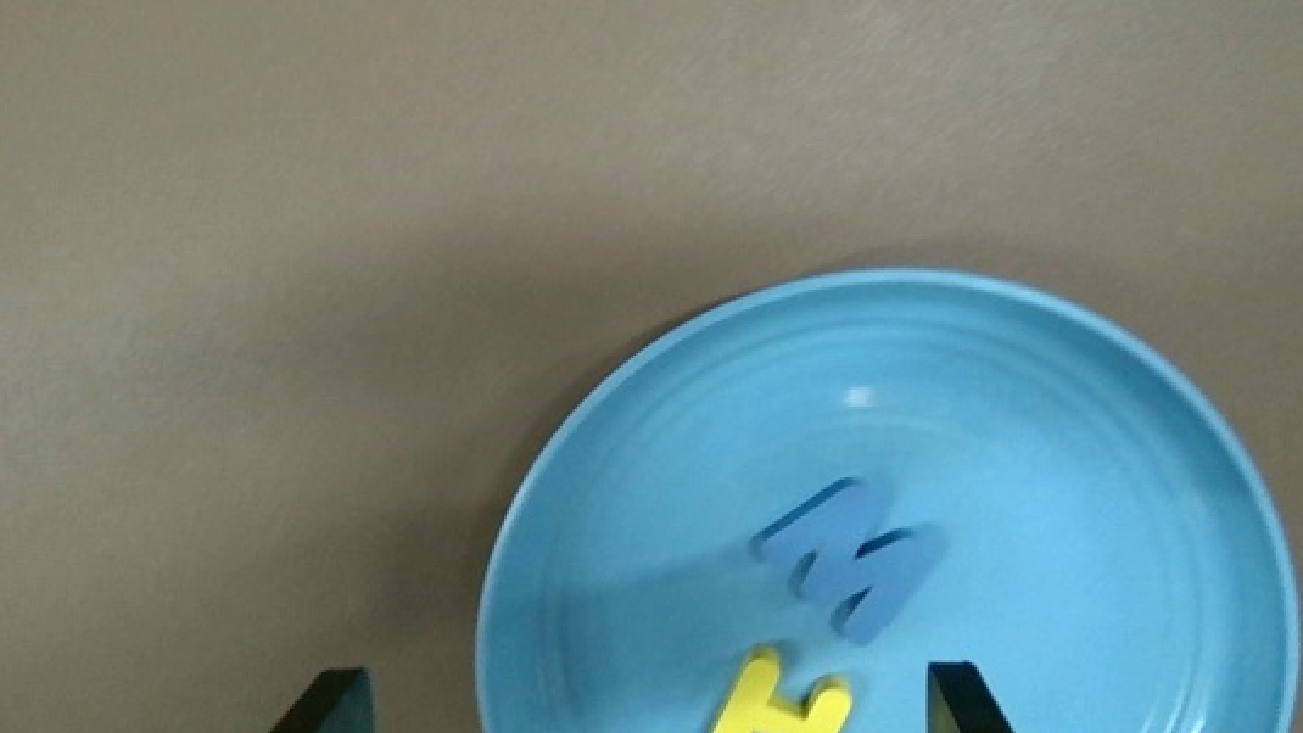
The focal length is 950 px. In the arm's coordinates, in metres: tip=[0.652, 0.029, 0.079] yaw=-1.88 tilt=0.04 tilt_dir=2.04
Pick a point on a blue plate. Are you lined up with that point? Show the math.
Blue plate: at (1097, 480)
Spot straight below the gripper: (677, 524)
Gap right in the image ≈ 0.107 m
Gap up in the image ≈ 0.010 m
Image right, in the arm's axes = (cos(yaw), sin(yaw)) = (cos(-1.88), sin(-1.88)) = (-0.304, -0.953)
Image up, in the arm's axes = (-sin(yaw), cos(yaw)) = (0.953, -0.304)
Move = gap right × image right + gap up × image up = 0.107 × (-0.304, -0.953) + 0.010 × (0.953, -0.304) = (-0.023, -0.105) m
New position = tip + move = (0.652, 0.029) + (-0.023, -0.105) = (0.629, -0.076) m
Distance to move = √((-0.023)² + (-0.105)²) = 0.107 m
Lined up (within 0.02 m)? 0.107 ≥ 0.02, so no
